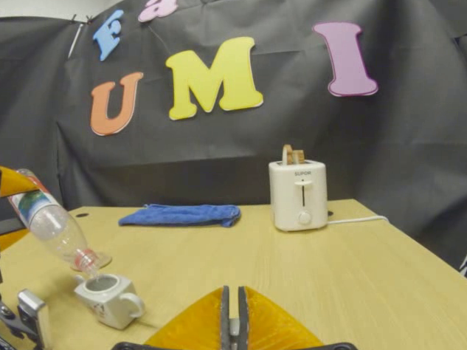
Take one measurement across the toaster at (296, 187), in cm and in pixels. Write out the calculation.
Actual size ≈ 13.1 cm
Edges: (269, 189), (326, 186)
Size in the image = √((326 - 269)² + (189 - 186)²) = 57 px
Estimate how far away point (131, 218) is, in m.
0.662
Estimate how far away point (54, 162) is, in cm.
99.2
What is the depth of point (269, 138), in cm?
72.2
